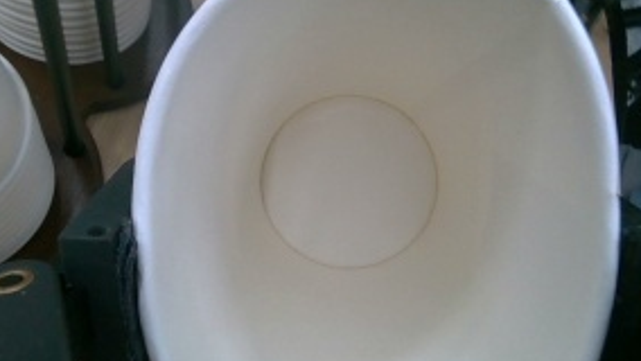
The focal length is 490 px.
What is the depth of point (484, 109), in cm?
9.5
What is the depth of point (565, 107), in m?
0.078
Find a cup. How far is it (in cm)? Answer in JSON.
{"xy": [378, 183], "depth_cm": 14.2}
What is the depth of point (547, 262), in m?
0.081
